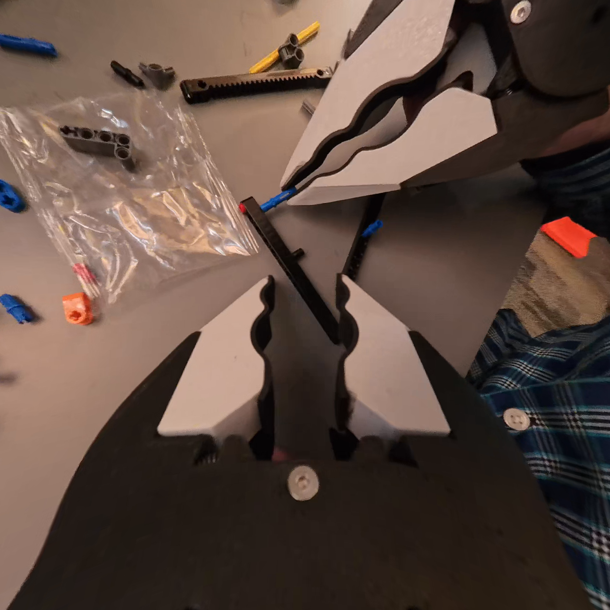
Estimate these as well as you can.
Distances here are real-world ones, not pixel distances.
* **distance between the point at (510, 376) and the point at (515, 40):** 16 centimetres
* **distance between the point at (562, 318) and the point at (371, 178):** 166 centimetres
* **distance between the point at (246, 311) and the point at (401, 101):** 21 centimetres
* **the point at (401, 101) depth from viewpoint:** 20 centimetres
